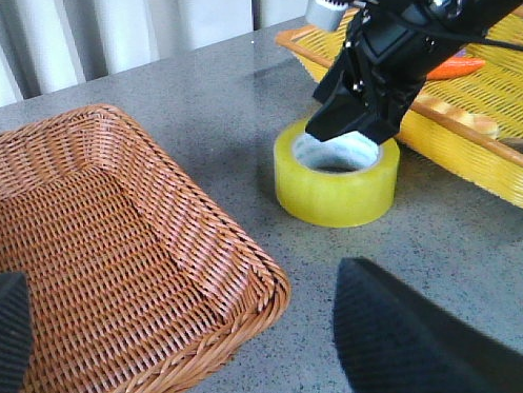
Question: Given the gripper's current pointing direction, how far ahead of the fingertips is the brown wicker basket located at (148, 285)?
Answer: 25.4 centimeters.

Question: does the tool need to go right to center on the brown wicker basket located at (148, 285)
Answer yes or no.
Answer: No.

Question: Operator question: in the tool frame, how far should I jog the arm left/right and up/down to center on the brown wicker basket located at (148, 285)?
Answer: Left by 3.2 centimeters, down by 15.7 centimeters.

